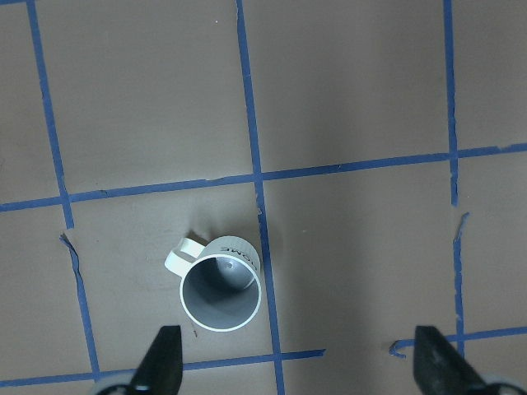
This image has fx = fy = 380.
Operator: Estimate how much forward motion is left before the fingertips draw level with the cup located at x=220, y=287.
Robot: 28.5 centimetres
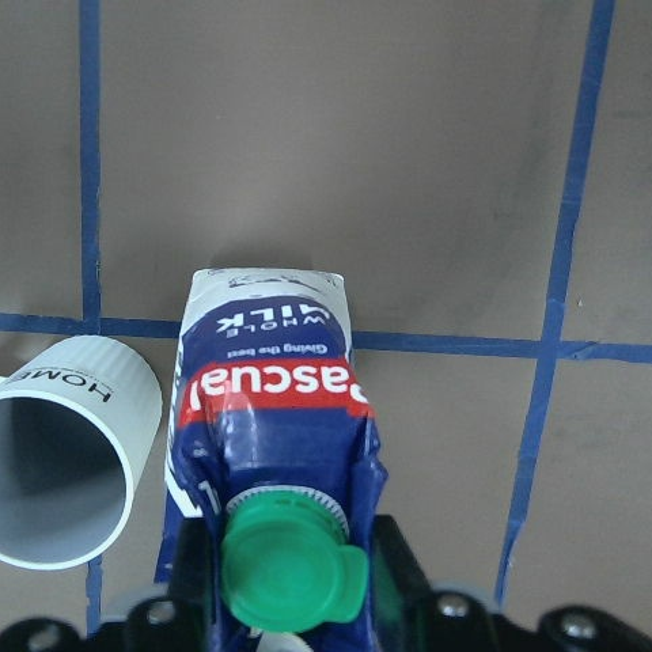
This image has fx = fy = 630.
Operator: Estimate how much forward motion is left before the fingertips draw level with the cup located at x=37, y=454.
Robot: 17.8 centimetres
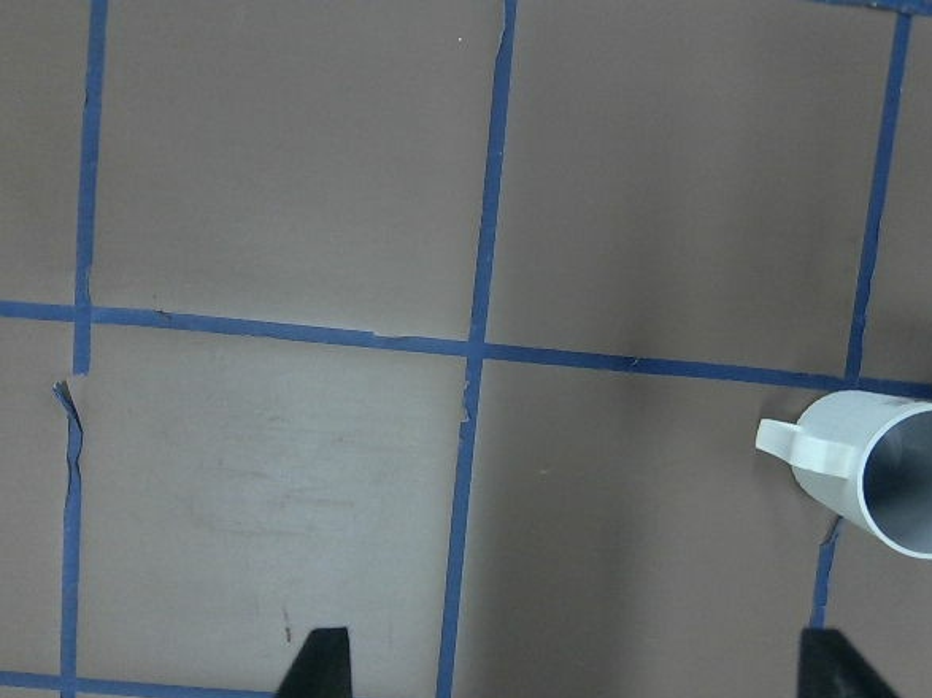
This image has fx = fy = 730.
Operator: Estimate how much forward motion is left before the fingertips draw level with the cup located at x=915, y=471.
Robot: 27.9 centimetres
